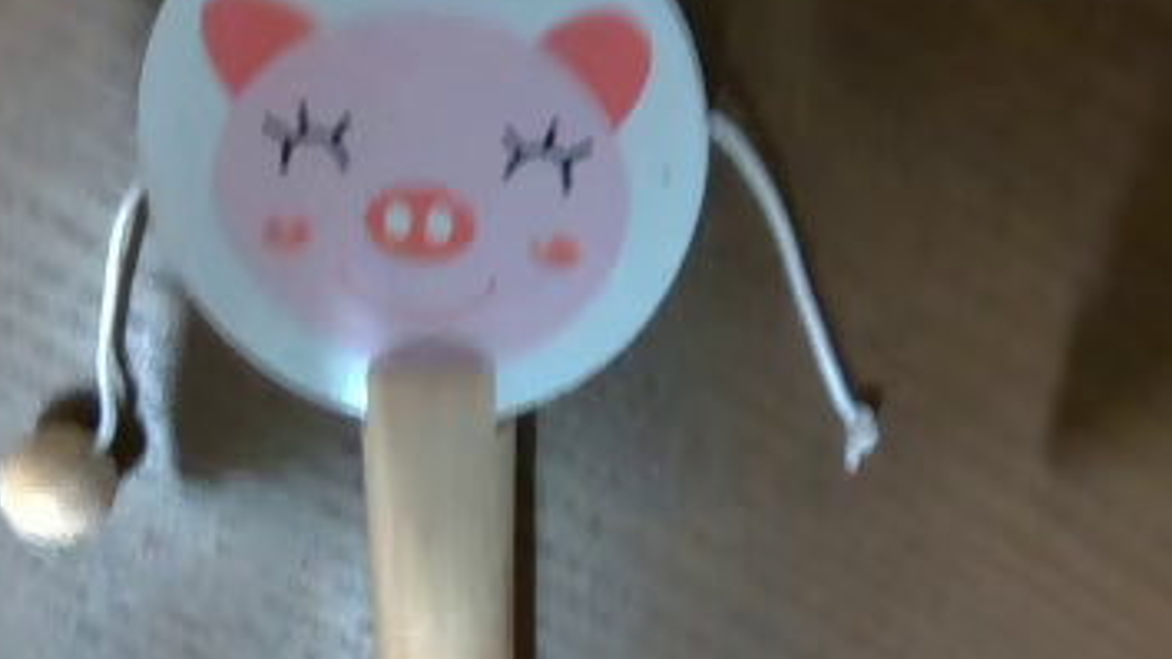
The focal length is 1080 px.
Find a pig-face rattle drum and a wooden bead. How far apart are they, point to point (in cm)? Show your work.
Pig-face rattle drum: at (422, 94), depth ≈ 9.0 cm
Wooden bead: at (54, 475), depth ≈ 11.2 cm
Offset across the image ≈ 5.3 cm
Depth offset = 11.2 - 9.0 = 2.2 cm
Total distance = √(offset across the image² + depth offset²) = √(5.3² + 2.2²) = 5.7 cm
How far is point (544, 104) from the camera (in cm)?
9.0
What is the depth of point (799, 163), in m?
0.10
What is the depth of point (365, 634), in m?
0.13
